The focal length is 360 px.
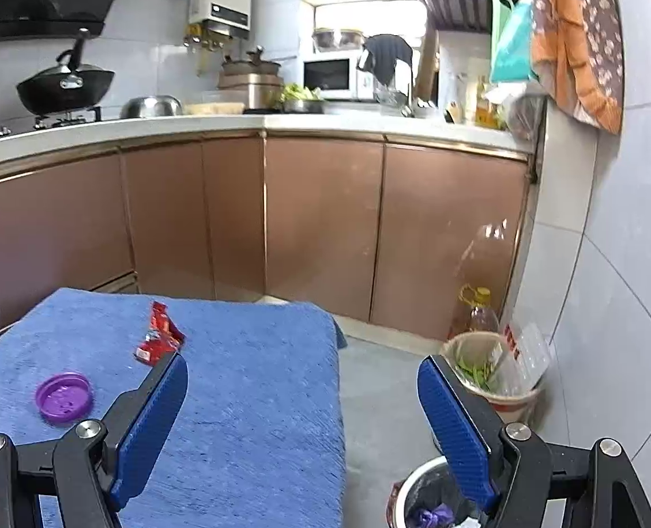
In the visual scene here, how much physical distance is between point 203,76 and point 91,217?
1.197 m

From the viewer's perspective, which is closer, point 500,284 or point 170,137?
point 170,137

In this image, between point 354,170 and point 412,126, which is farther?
point 354,170

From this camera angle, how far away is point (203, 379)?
0.431 meters

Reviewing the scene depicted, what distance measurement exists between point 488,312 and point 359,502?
0.643 m

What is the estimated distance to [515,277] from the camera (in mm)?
941

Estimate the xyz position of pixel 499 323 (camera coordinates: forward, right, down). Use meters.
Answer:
(1.049, 0.564, 0.193)

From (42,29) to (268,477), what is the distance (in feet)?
4.648

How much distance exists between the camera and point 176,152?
34.67 inches

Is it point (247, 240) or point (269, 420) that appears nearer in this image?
point (269, 420)

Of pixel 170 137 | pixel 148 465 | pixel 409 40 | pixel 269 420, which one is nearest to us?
pixel 148 465

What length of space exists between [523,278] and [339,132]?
2.335ft

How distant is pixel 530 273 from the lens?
0.813 m

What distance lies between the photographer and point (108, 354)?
452 millimetres

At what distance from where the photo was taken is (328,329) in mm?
562

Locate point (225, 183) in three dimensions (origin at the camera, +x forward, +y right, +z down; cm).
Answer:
(109.8, -32.1, -25.9)

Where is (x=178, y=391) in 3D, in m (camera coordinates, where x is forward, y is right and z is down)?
(0.103, -0.047, 0.041)

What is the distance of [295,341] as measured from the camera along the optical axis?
52.3cm

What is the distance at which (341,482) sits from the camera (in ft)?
1.004

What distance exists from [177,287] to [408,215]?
73.8 cm

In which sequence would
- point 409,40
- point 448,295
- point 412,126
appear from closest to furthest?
point 412,126 < point 448,295 < point 409,40

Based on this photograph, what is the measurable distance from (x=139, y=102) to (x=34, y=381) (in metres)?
0.997

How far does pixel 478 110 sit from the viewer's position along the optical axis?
131.1 cm
